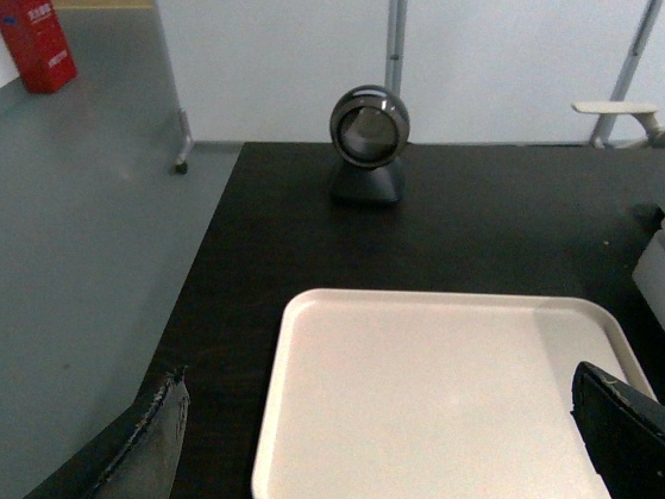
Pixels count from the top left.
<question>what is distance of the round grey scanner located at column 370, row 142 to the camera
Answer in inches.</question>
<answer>22.1in.</answer>
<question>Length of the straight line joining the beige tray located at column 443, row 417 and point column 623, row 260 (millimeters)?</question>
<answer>289mm.</answer>
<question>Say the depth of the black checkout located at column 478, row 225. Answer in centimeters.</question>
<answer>56.4cm.</answer>
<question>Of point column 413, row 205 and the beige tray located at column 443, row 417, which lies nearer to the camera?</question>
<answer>The beige tray located at column 443, row 417.</answer>
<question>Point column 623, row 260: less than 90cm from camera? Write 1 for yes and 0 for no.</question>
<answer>1</answer>
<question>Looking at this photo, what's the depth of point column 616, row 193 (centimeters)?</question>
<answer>61.1cm.</answer>
